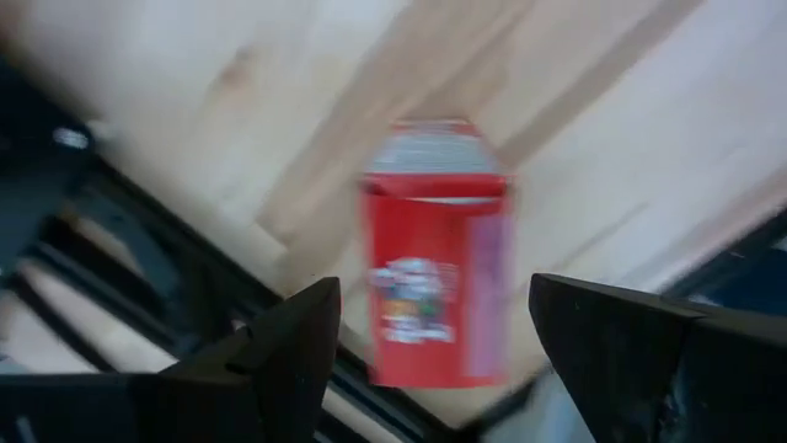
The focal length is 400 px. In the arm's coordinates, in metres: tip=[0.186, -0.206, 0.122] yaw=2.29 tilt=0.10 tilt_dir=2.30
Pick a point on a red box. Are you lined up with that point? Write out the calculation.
Red box: pixel (435, 182)
Spot straight below the gripper: (434, 294)
Offset right in the picture ≈ 0.000 m
Offset up in the picture ≈ 0.030 m
Picture right, in the arm's axes = (cos(yaw), sin(yaw)) = (cos(2.29), sin(2.29)) = (-0.659, 0.752)
Picture up, in the arm's axes = (-sin(yaw), cos(yaw)) = (-0.752, -0.659)
Move = offset right · picture right + offset up · picture up = 0.000 · (-0.659, 0.752) + 0.030 · (-0.752, -0.659) = (-0.023, -0.020) m
New position = tip + move = (0.186, -0.206) + (-0.023, -0.020) = (0.163, -0.226) m
Distance to move = √((-0.023)² + (-0.020)²) = 0.030 m
Lined up (within 0.02 m)? 0.030 ≥ 0.02, so no
